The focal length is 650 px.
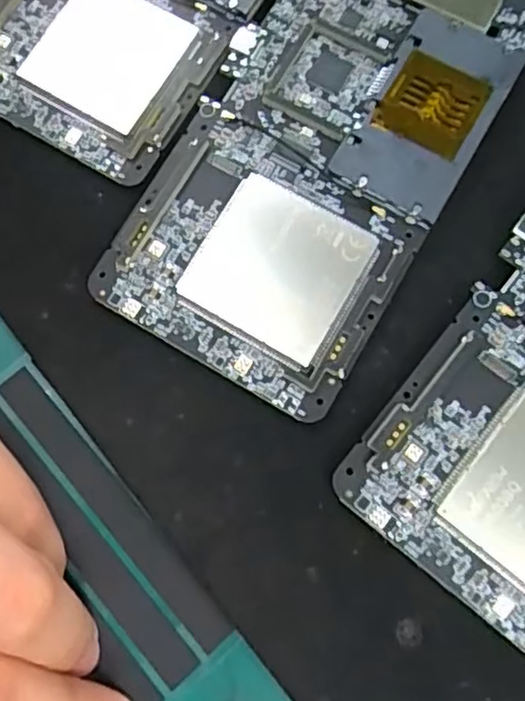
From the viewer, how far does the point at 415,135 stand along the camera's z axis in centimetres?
17.3

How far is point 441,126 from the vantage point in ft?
0.574

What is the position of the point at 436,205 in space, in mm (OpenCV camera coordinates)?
(45, -38, 172)

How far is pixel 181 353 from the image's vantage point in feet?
0.562

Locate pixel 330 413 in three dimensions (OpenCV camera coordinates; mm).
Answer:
(17, 16, 170)

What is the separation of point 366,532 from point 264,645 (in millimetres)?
37

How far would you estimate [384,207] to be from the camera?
0.567ft

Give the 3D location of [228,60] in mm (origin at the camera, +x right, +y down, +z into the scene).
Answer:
(-10, -83, 180)

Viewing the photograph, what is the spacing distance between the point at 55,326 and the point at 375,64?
116mm

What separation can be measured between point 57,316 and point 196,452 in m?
0.054

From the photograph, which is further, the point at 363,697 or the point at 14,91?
the point at 14,91

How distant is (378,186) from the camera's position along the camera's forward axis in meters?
0.172

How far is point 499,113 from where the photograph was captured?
7.01 inches

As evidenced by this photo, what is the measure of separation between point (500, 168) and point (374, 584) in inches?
4.53

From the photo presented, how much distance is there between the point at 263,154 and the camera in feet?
0.581

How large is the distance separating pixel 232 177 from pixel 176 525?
9.4 centimetres

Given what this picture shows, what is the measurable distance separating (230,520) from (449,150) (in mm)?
113

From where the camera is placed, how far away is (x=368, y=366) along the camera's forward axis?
0.567 ft

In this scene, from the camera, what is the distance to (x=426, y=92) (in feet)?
0.575
